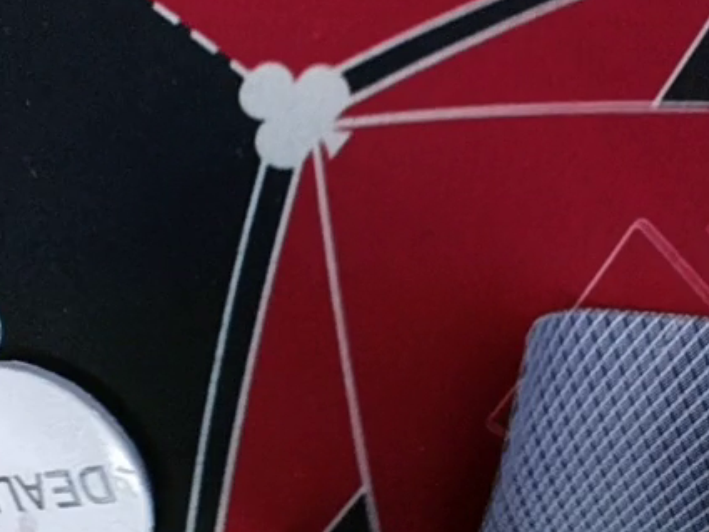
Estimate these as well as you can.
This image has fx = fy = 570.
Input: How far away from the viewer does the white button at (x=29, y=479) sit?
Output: 8.2 cm from the camera.
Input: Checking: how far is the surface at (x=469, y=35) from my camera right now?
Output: The depth is 8.2 cm.
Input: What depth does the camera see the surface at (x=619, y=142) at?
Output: The surface at (x=619, y=142) sits about 8.8 cm away.
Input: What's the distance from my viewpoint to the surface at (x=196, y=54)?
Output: Maybe 7.7 cm.
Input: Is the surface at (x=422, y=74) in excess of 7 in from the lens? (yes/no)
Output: no
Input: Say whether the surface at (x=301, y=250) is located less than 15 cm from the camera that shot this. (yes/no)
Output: yes
